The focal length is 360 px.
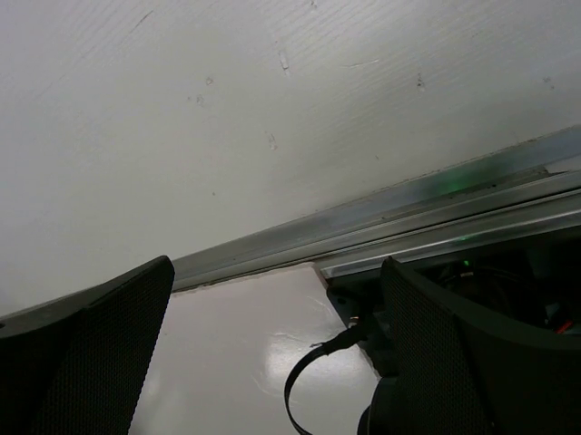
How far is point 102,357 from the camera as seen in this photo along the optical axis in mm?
93

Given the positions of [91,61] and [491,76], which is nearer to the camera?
[491,76]

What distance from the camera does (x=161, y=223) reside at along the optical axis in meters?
0.30

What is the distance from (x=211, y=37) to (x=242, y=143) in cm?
6.3

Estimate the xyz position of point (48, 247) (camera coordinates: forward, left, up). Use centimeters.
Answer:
(38.7, 26.6, -2.7)

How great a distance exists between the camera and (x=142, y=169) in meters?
0.27

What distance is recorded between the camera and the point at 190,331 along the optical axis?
0.37 meters

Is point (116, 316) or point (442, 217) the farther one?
point (442, 217)

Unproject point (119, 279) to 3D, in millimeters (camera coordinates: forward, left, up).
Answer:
(112, 54, -18)

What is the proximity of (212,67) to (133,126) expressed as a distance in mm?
82

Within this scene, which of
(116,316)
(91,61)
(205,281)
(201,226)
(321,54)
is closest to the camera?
(116,316)

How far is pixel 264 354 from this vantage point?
349 mm

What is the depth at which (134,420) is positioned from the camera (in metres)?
0.60

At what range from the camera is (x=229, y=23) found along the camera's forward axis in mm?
190

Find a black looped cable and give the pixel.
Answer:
[295,372]

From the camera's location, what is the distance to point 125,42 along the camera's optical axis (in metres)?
0.22

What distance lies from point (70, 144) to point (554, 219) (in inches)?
13.36

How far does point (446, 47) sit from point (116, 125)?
0.22 m
